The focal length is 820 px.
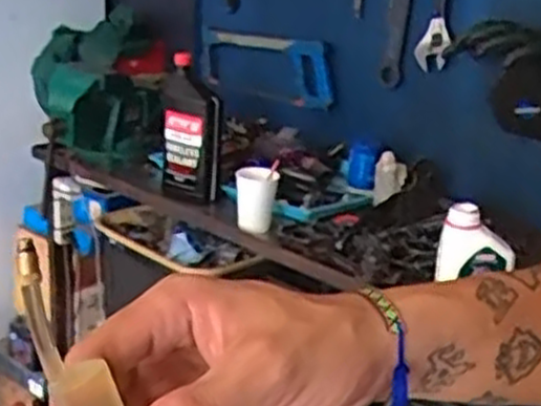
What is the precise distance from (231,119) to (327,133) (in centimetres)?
24.5

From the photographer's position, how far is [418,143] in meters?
1.486

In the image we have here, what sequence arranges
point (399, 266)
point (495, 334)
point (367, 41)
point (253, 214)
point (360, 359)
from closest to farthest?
1. point (360, 359)
2. point (495, 334)
3. point (399, 266)
4. point (253, 214)
5. point (367, 41)

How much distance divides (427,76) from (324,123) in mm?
277

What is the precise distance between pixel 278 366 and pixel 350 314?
0.050 metres

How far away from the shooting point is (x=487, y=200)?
4.518ft

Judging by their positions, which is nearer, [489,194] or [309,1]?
[489,194]

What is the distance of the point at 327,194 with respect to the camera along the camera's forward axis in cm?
150.8

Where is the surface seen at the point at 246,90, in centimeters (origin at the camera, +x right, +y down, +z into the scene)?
(-5.3, -25.3, 184.8)

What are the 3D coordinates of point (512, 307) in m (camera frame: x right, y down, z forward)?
(0.115, 0.050, 0.388)

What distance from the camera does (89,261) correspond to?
6.559 feet

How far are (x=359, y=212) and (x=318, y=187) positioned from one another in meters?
0.099

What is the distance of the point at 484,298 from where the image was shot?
384 millimetres

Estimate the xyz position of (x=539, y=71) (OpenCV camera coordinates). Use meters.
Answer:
(0.441, -0.215, 1.333)

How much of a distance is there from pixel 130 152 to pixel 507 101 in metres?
0.782

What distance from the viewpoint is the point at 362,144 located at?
60.13 inches

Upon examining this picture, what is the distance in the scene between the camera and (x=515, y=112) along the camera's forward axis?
133.0 centimetres

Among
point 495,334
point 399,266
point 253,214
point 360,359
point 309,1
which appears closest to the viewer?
point 360,359

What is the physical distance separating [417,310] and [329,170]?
1.252 metres

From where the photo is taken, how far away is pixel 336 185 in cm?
158.5

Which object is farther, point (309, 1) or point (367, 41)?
point (309, 1)

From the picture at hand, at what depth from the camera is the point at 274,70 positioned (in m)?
1.814

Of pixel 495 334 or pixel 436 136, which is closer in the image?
pixel 495 334
